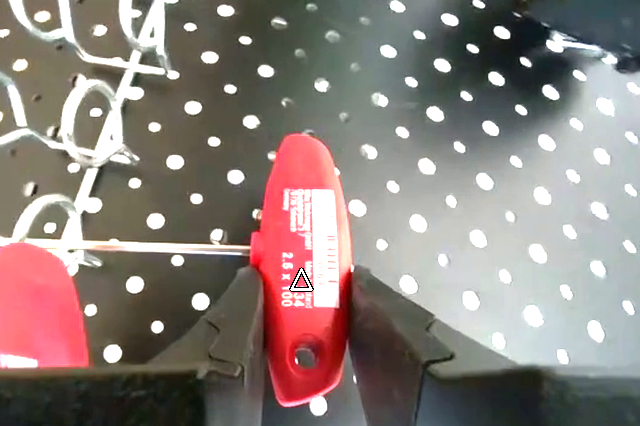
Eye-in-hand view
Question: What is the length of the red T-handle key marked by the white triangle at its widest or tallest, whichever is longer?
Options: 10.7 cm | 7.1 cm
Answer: 7.1 cm

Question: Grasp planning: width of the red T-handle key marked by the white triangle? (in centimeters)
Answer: 2.3 cm

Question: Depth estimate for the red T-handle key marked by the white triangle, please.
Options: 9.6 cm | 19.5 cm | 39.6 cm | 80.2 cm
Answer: 9.6 cm

